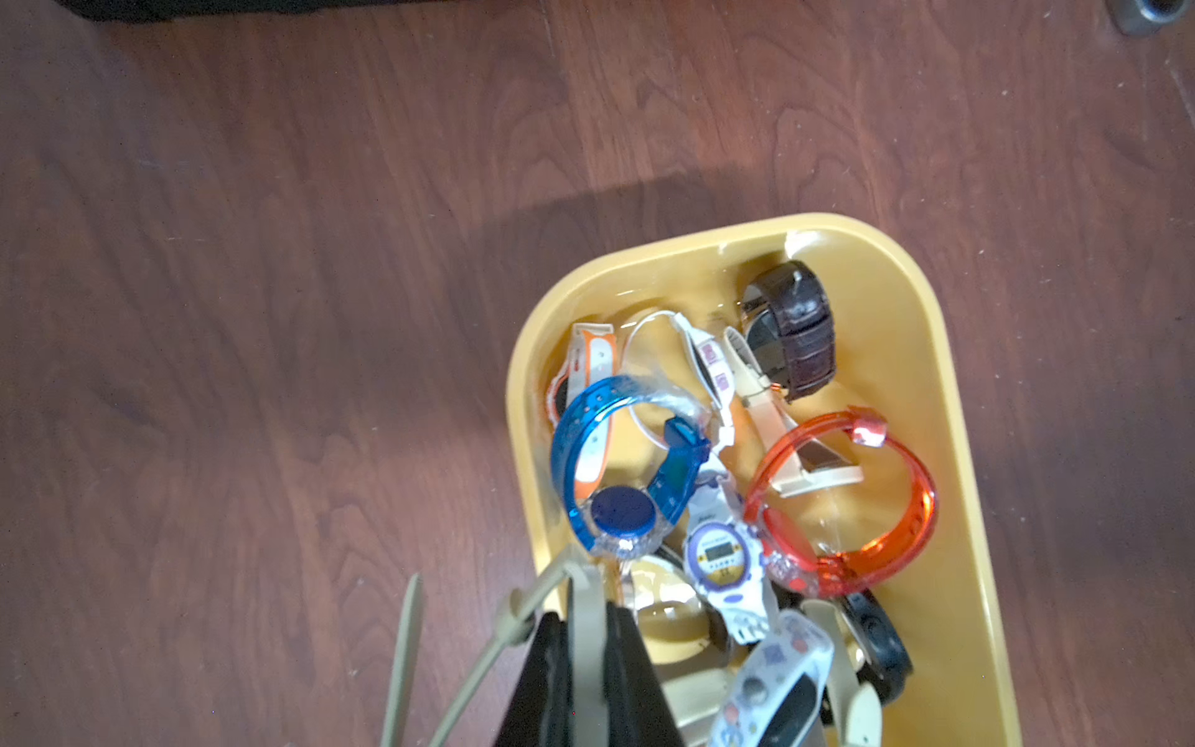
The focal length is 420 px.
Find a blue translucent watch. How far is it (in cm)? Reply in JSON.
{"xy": [624, 520], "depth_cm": 17.6}
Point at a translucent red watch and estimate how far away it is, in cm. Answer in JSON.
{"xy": [840, 574], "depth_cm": 18.1}
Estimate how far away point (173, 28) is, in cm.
20.4
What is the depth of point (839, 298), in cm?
19.0
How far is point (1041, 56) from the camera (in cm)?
23.1
